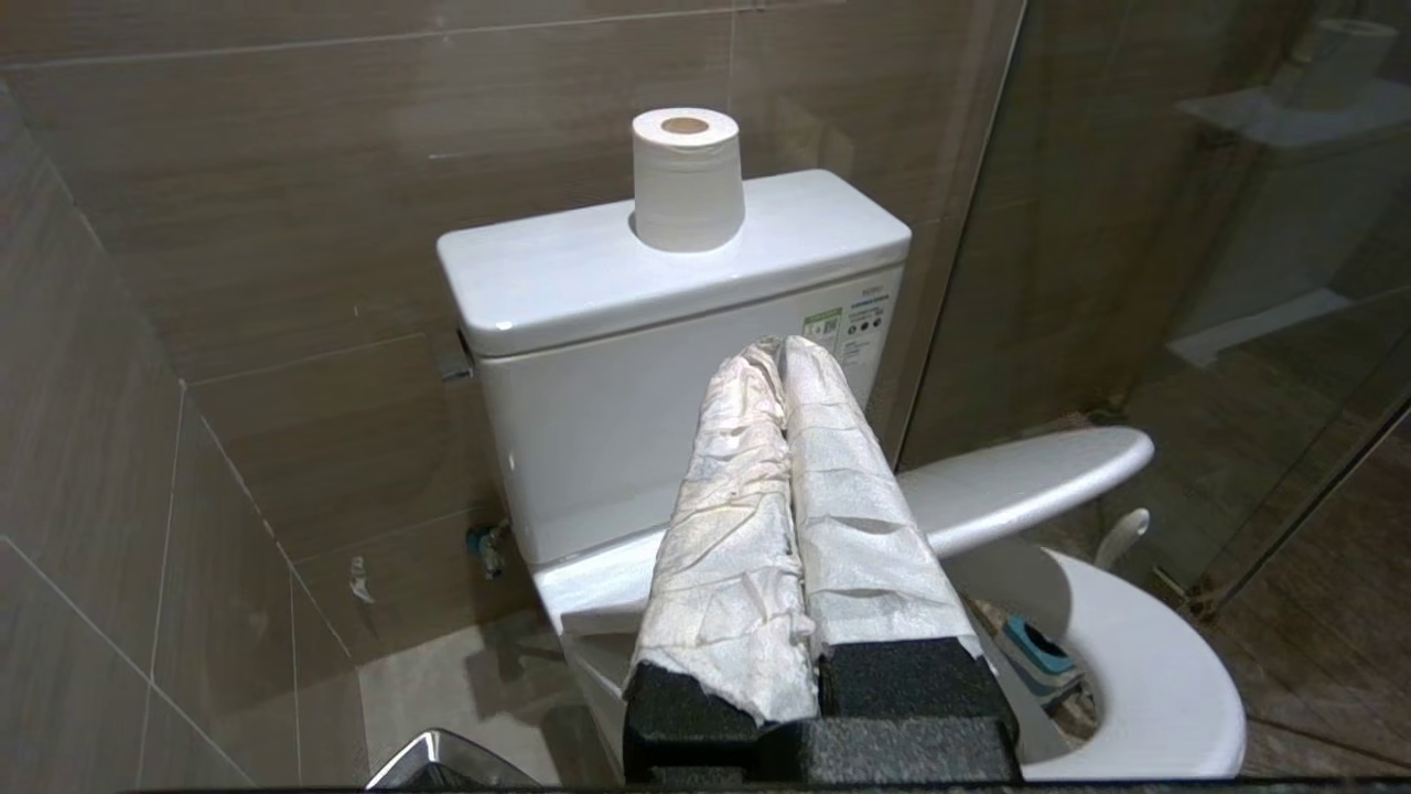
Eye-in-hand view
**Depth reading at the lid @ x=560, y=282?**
0.586 metres.

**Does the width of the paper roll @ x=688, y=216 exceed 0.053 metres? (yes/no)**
Yes.

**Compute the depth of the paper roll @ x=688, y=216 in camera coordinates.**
0.618 metres.

